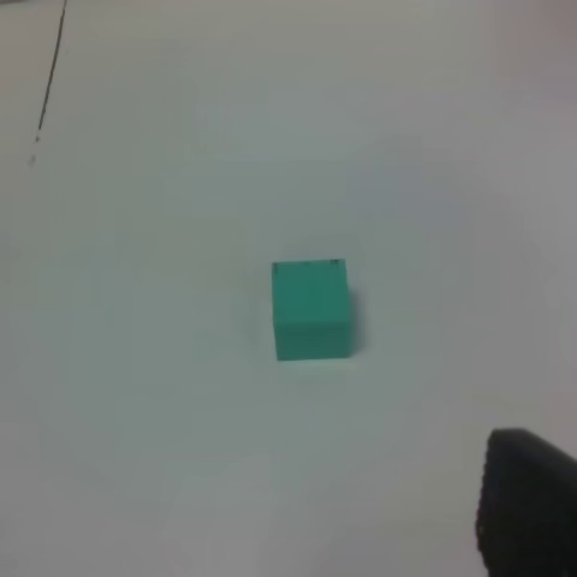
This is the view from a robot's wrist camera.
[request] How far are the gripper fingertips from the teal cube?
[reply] 269 millimeters from the fingertips.
